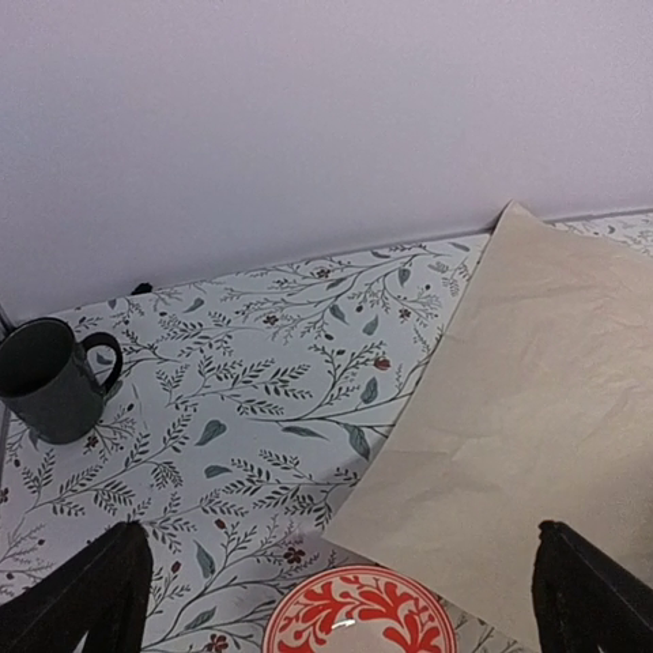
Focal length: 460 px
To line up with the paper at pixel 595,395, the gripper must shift right.
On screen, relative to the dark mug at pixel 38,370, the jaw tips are lower.
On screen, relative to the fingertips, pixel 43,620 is lower.
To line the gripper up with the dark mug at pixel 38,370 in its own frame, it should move 286 millimeters to the left and 117 millimeters down.
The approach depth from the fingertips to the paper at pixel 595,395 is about 280 millimeters.
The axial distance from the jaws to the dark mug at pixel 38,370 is 255 millimeters.
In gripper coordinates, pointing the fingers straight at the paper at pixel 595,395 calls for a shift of 256 millimeters to the right and 159 millimeters down.
